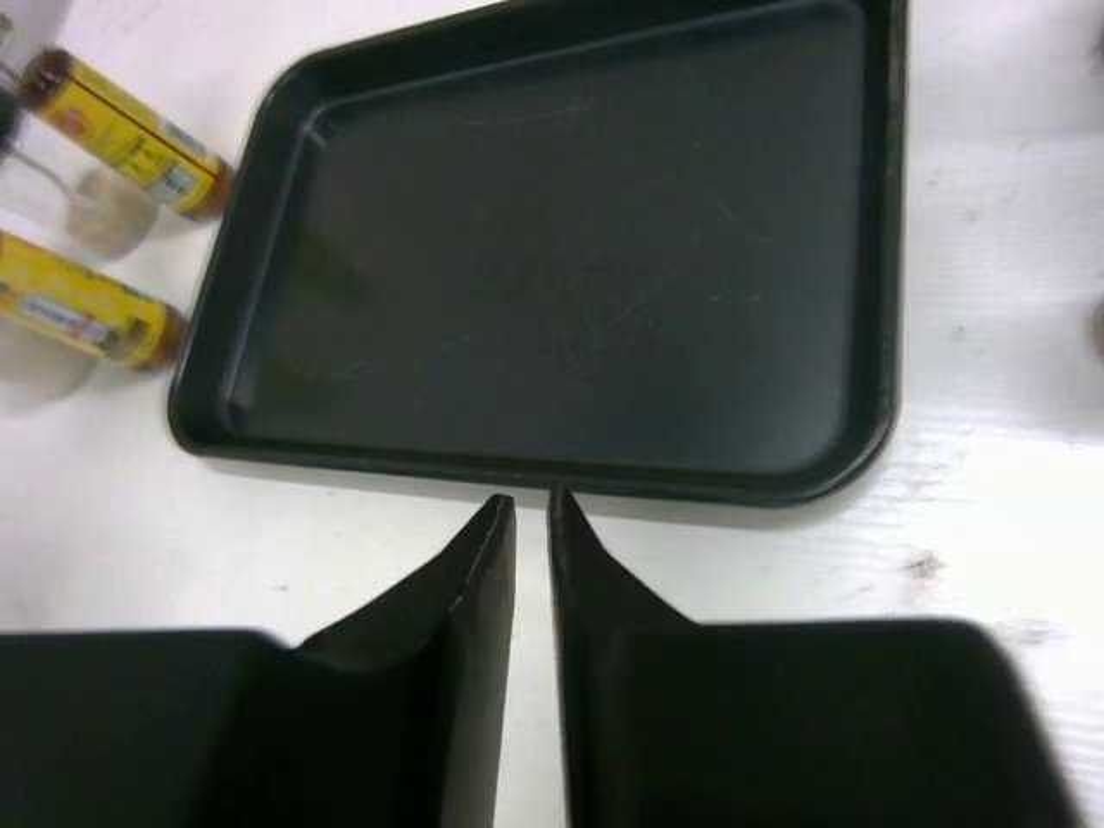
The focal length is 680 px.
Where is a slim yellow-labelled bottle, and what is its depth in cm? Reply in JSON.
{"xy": [62, 301], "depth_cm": 34.0}
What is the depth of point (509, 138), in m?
0.34
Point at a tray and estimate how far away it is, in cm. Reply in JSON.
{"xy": [570, 242], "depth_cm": 30.4}
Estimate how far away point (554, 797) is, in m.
0.24
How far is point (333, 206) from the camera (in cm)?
37.9
